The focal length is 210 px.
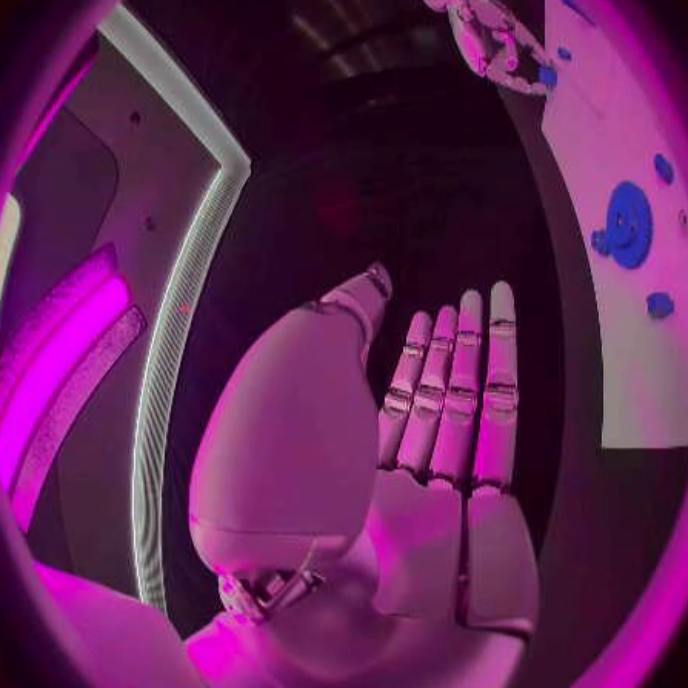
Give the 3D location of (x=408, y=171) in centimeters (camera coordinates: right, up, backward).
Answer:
(30.0, 65.5, -83.4)

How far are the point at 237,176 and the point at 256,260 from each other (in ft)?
3.46

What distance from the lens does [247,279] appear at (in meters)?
1.11

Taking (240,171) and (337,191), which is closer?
(337,191)

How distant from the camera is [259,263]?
43.19 inches

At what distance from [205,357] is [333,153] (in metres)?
1.28

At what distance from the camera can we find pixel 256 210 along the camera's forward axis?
129.7 cm

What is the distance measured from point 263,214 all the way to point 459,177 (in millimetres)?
1154

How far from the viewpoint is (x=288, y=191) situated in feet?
3.87

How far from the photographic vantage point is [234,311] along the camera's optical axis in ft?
3.57

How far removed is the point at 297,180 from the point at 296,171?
10.8 cm

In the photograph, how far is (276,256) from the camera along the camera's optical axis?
1.05 m

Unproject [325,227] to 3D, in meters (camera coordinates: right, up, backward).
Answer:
(-0.091, 0.452, -0.949)

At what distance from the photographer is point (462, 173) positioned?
2.346 ft

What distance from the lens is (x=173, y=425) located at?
114.8 centimetres

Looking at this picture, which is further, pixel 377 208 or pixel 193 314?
pixel 193 314

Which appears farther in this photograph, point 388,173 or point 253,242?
point 253,242

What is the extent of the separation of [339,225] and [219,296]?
33.85 inches

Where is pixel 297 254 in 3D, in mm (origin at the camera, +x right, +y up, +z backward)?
(-228, 351, -981)

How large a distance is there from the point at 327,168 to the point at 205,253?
1053mm

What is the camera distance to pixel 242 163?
5.151 feet
